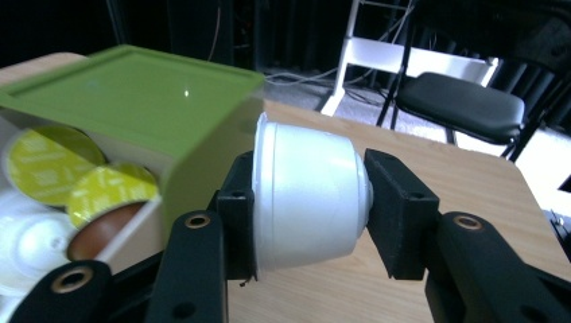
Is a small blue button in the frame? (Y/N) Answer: N.
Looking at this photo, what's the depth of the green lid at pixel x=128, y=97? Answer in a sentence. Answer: Along the camera's viewing axis, the green lid at pixel x=128, y=97 is 7.6 inches out.
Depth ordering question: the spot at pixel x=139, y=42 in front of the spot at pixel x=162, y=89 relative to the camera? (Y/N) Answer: N.
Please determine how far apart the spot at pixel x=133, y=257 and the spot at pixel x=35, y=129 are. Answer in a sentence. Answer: In the real scene, the spot at pixel x=133, y=257 and the spot at pixel x=35, y=129 are separated by 4.9 inches, point to point.
